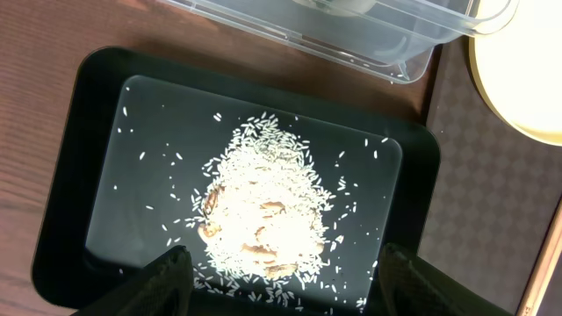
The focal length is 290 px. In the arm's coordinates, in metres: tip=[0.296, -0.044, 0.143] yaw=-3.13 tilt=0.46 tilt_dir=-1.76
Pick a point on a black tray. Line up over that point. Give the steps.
Black tray: pixel (137, 82)
Going straight down, the gripper lands at: (264, 198)
Offset right in the picture ~ -0.105 m
Offset up in the picture ~ 0.095 m
Picture right, in the arm's axes = (cos(yaw), sin(yaw)) = (cos(-3.13), sin(-3.13)) = (-1.000, -0.012)
Picture up, in the arm's axes = (-sin(yaw), cos(yaw)) = (0.012, -1.000)
Move = offset right * picture right + offset up * picture up = -0.105 * (-1.000, -0.012) + 0.095 * (0.012, -1.000) = (0.106, -0.094) m
Goal = tip + move = (0.296, -0.044) + (0.106, -0.094) = (0.402, -0.138) m
Distance to move = sqrt(0.106**2 + (-0.094)**2) = 0.142 m
Lined up already (within 0.02 m)? 0.142 >= 0.02, so no
